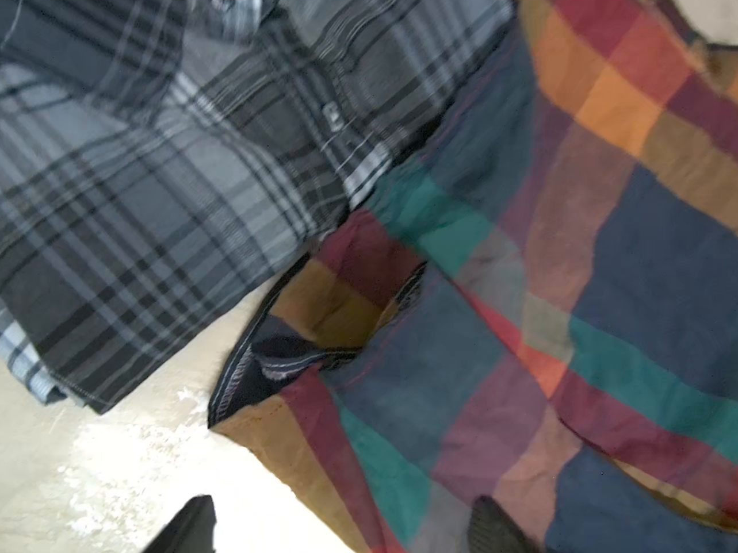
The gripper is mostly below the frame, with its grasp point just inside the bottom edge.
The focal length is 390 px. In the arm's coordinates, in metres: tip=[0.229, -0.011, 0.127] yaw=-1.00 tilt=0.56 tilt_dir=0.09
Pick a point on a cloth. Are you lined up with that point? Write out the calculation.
Cloth: pixel (84, 166)
Spot straight below the gripper: (281, 418)
Gap right in the picture ≈ -0.075 m
Gap up in the picture ≈ 0.098 m
Picture right, in the arm's axes = (cos(yaw), sin(yaw)) = (cos(-1.00), sin(-1.00)) = (0.540, -0.841)
Picture up, in the arm's axes = (-sin(yaw), cos(yaw)) = (0.841, 0.540)
Move = gap right * picture right + gap up * picture up = -0.075 * (0.540, -0.841) + 0.098 * (0.841, 0.540) = (0.042, 0.116) m
Goal = tip + move = (0.229, -0.011) + (0.042, 0.116) = (0.271, 0.105) m
Distance to move = sqrt(0.042^2 + 0.116^2) = 0.123 m
Lined up (within 0.02 m)? 0.123 >= 0.02, so no
